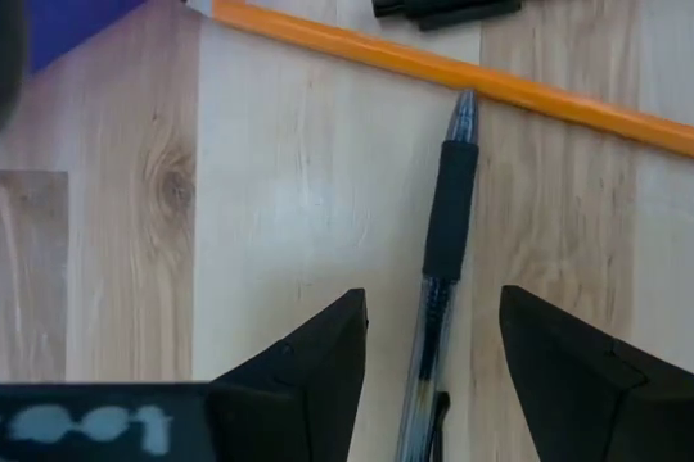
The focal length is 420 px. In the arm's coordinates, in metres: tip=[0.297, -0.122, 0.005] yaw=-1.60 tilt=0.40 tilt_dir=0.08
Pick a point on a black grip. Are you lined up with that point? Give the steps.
Black grip: pixel (444, 244)
Going straight down, the gripper lands at: (436, 301)
Offset right in the image ≈ 0.002 m
Offset up in the image ≈ 0.017 m
Image right, in the arm's axes = (cos(yaw), sin(yaw)) = (cos(-1.60), sin(-1.60)) = (-0.029, -1.000)
Image up, in the arm's axes = (-sin(yaw), cos(yaw)) = (1.000, -0.029)
Move = offset right * image right + offset up * image up = 0.002 * (-0.029, -1.000) + 0.017 * (1.000, -0.029) = (0.017, -0.002) m
Target = tip + move = (0.297, -0.122) + (0.017, -0.002) = (0.314, -0.124) m
Distance to move = sqrt(0.017^2 + (-0.002)^2) = 0.017 m
Lined up (within 0.02 m)? 0.017 < 0.02, so yes
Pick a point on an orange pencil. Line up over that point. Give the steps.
Orange pencil: pixel (526, 94)
Going straight down, the gripper lands at: (436, 301)
Offset right in the image ≈ 0.026 m
Offset up in the image ≈ 0.060 m
Image right, in the arm's axes = (cos(yaw), sin(yaw)) = (cos(-1.60), sin(-1.60)) = (-0.029, -1.000)
Image up, in the arm's axes = (-sin(yaw), cos(yaw)) = (1.000, -0.029)
Move = offset right * image right + offset up * image up = 0.026 * (-0.029, -1.000) + 0.060 * (1.000, -0.029) = (0.059, -0.028) m
Target = tip + move = (0.297, -0.122) + (0.059, -0.028) = (0.356, -0.150) m
Distance to move = sqrt(0.059^2 + (-0.028)^2) = 0.065 m
Lined up before moving (within 0.02 m)? 0.065 >= 0.02, so no
